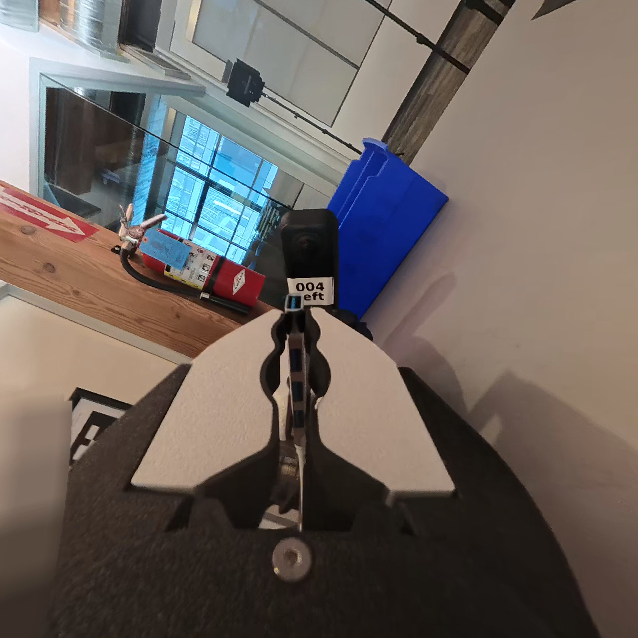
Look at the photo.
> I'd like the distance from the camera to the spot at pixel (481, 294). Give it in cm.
28.6 cm.
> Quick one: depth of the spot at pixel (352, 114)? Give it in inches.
178.5 in.
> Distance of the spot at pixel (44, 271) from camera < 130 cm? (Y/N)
Y.
